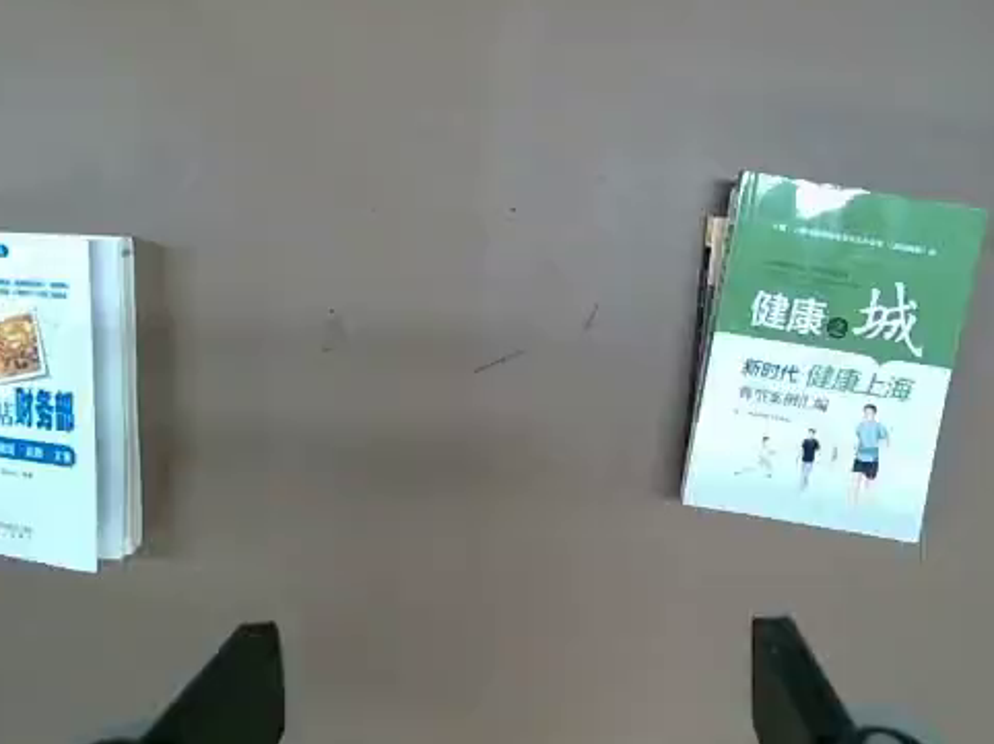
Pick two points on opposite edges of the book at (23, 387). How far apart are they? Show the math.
Actual span ≈ 23.4 cm
Opposite edges: (23, 235), (23, 559)
Apparent span = 559 − 235 = 324 px
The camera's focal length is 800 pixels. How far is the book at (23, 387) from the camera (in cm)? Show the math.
Distance from the camera = focal length × actual span ÷ apparent span = 800 × 23.4 ÷ 324 = 57.8 cm
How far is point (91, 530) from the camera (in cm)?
58.0
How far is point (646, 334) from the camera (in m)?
0.598
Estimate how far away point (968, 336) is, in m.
0.599
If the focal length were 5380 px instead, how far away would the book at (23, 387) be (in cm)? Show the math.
Distance from the camera = focal length × actual span ÷ apparent span = 5380 × 23.4 ÷ 324 = 388.6 cm
